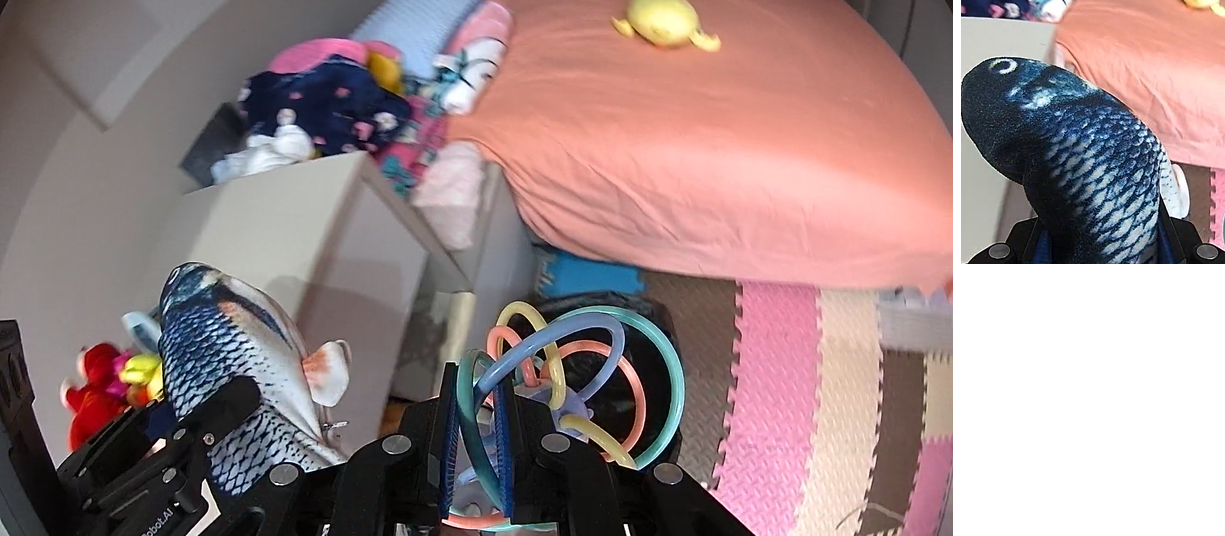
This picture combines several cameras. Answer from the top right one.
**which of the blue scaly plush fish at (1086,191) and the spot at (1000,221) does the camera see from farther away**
The spot at (1000,221)

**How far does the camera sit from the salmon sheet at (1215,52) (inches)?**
29.8 inches

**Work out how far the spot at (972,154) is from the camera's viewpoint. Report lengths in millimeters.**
205 millimeters

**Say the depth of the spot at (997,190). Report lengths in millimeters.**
193 millimeters

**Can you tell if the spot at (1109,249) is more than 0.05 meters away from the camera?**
Yep

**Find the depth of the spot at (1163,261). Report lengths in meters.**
0.078 meters

